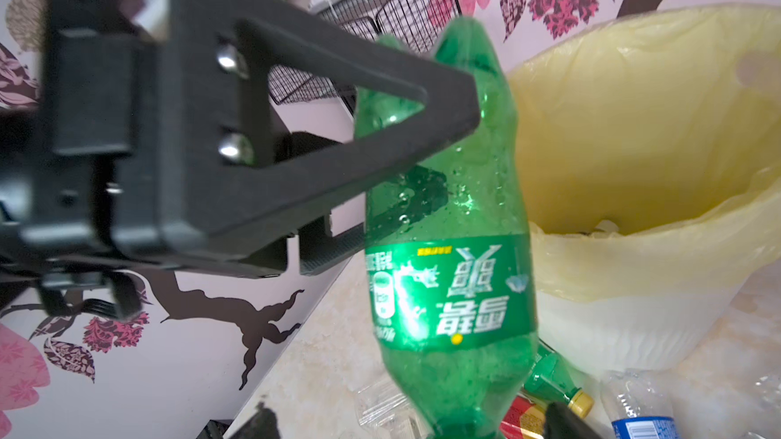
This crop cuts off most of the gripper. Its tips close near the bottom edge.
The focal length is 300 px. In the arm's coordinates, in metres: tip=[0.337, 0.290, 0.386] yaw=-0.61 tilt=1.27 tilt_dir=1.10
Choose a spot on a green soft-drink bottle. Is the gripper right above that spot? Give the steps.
Green soft-drink bottle: pixel (450, 281)
Going straight down, the gripper lands at: (427, 435)
Error right in the image ≈ 0.025 m
Error up in the image ≈ 0.026 m
Image right, in the arm's axes = (cos(yaw), sin(yaw)) = (cos(-0.61), sin(-0.61)) = (0.820, -0.573)
Image up, in the arm's axes = (-sin(yaw), cos(yaw)) = (0.573, 0.820)
Move = error right × image right + error up × image up = 0.025 × (0.820, -0.573) + 0.026 × (0.573, 0.820) = (0.035, 0.007) m
Goal = tip + move = (0.337, 0.290) + (0.035, 0.007) = (0.372, 0.297) m
Length of the move = √(0.035² + 0.007²) = 0.036 m
Lined up (within 0.02 m)? 0.036 ≥ 0.02, so no
